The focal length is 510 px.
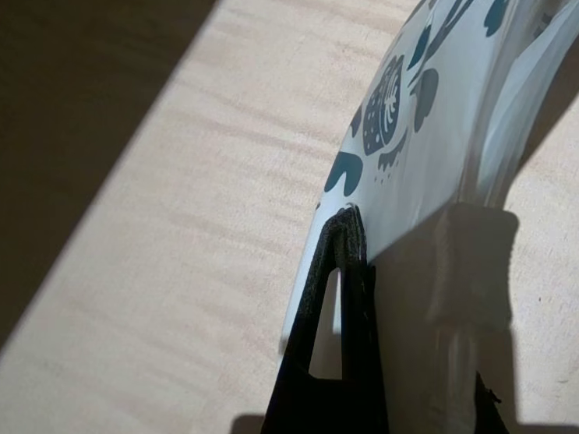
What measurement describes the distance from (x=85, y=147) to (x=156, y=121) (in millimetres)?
32

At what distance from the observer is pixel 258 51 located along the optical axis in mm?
213

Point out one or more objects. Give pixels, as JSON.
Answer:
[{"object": "bag", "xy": [442, 111]}]

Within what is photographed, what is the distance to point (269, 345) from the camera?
0.585 ft

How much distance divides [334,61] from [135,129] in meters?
0.086

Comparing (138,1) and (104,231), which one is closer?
(104,231)

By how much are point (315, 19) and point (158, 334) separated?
0.457ft

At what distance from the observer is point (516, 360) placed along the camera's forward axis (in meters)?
0.159

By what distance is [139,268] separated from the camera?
197 millimetres

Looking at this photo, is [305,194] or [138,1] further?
[138,1]

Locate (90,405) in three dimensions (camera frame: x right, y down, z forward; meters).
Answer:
(-0.072, 0.069, 0.185)

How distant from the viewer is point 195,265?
0.631 feet

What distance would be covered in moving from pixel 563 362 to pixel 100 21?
232 millimetres

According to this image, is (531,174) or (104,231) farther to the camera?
(104,231)

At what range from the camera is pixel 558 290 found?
0.534 feet

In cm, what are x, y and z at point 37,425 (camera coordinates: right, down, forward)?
(-9.2, 7.7, 18.7)

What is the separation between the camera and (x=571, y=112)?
0.585 feet

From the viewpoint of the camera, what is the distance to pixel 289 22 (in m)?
0.214
